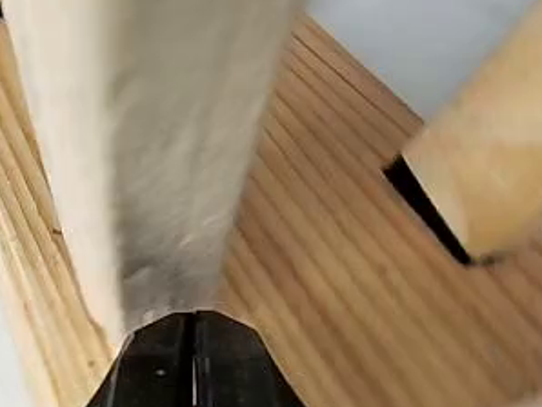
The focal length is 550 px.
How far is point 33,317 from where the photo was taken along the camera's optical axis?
118 millimetres

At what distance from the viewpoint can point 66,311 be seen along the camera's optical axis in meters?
0.121

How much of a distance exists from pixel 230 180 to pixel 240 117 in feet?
0.038

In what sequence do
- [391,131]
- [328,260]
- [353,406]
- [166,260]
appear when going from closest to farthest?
[166,260]
[353,406]
[328,260]
[391,131]

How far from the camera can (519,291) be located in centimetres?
15.7

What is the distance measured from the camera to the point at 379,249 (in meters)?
0.157

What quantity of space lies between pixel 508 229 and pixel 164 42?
0.399 ft

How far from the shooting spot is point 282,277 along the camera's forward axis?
143 millimetres

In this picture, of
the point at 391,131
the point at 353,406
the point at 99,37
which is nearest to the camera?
the point at 99,37

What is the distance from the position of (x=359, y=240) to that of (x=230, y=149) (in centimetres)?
8.6

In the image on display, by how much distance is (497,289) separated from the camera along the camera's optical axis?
0.156 meters

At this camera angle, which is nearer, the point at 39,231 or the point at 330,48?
the point at 39,231

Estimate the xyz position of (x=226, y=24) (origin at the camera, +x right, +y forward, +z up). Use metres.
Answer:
(-0.005, 0.066, 0.020)

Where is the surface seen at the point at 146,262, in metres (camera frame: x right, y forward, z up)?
(-0.021, 0.091, -0.010)

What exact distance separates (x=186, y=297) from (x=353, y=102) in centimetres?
11.9

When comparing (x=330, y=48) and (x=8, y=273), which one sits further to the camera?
(x=330, y=48)

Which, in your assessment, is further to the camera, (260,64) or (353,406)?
(353,406)

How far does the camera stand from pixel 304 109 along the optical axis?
19.8 cm

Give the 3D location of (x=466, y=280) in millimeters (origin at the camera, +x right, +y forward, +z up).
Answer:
(51, 156, -21)

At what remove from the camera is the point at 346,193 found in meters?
0.172

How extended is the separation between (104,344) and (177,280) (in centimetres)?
2.9

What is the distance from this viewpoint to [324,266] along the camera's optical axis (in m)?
0.149

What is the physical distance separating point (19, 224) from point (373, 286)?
93 mm
